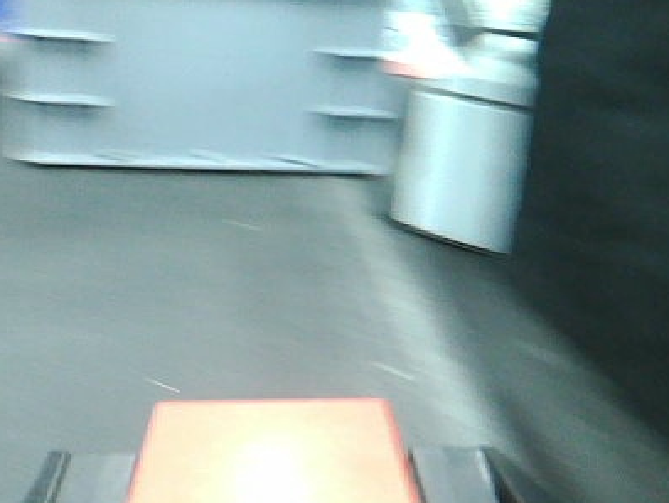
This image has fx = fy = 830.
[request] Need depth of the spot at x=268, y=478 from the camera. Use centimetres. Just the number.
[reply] 9.6
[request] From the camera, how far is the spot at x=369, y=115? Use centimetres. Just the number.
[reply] 88.0
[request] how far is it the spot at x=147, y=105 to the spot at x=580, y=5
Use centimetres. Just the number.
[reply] 42.1
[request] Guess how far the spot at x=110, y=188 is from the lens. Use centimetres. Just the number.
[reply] 82.1
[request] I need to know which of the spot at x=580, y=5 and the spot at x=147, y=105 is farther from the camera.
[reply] spot at x=147, y=105
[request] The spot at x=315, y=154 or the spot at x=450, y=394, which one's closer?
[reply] spot at x=450, y=394
